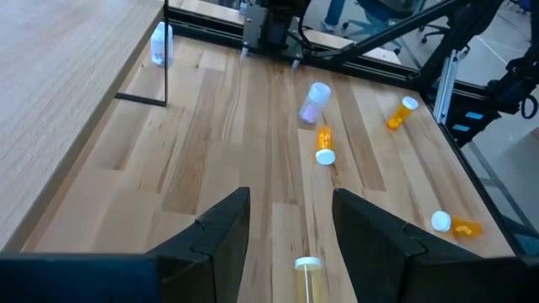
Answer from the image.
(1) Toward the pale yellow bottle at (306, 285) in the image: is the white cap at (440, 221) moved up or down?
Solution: down
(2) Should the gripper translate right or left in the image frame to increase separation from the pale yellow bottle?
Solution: left
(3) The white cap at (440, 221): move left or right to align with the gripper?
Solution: left
